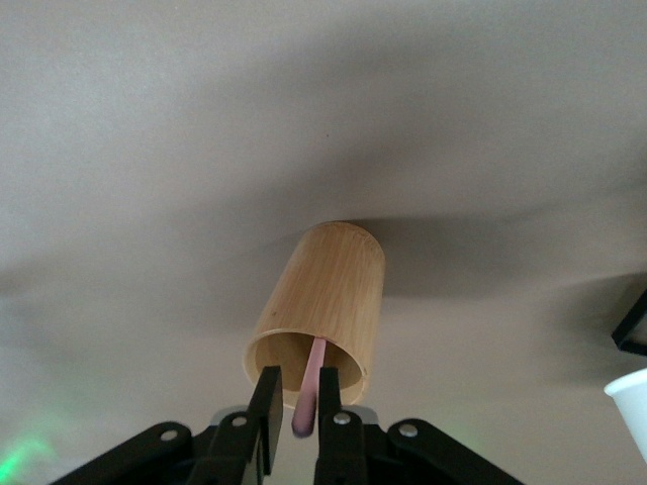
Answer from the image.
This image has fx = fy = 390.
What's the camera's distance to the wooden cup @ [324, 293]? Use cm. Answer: 25.2 cm
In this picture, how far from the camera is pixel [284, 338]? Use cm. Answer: 29.2 cm
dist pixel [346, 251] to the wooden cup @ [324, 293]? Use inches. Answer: 2.1 in
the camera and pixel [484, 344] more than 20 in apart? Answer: no
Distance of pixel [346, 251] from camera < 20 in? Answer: yes
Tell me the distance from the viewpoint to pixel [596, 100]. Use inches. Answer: 9.3 in
